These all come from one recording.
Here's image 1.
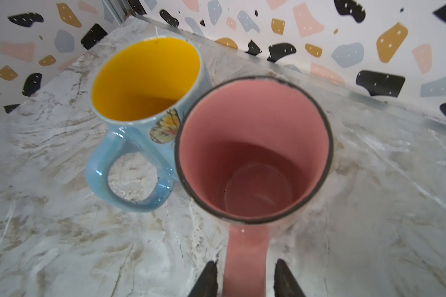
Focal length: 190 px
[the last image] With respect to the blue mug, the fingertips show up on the right side of the frame.
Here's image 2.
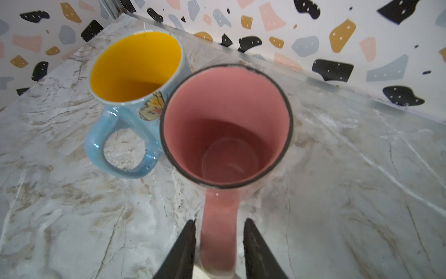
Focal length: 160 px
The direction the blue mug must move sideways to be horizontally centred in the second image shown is right.
